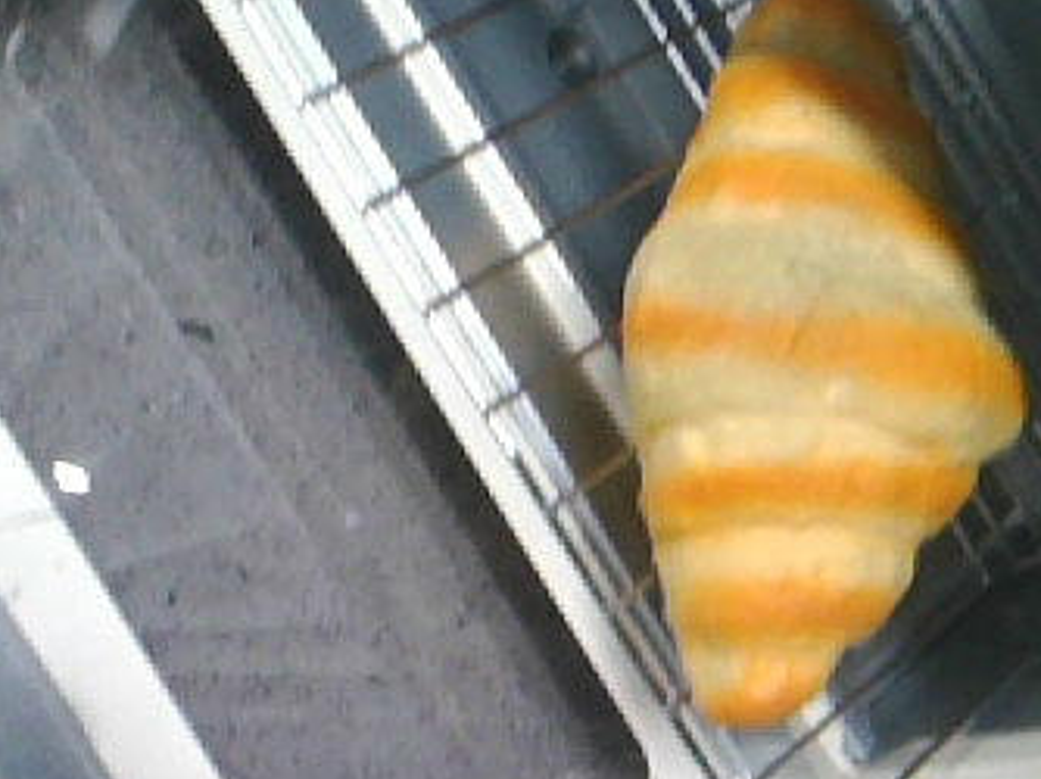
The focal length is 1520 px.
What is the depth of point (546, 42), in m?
0.368
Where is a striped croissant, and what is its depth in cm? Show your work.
Pixel: (827, 387)
Edges: (710, 93), (886, 619)
Span in the image = √((886 - 710)² + (619 - 93)²) = 555 px
Real span ≈ 10.7 cm
Depth = focal length · real span / span in the image = 1520 · 10.7 / 555 = 29.3 cm
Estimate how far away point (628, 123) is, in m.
0.376
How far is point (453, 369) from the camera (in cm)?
33.2
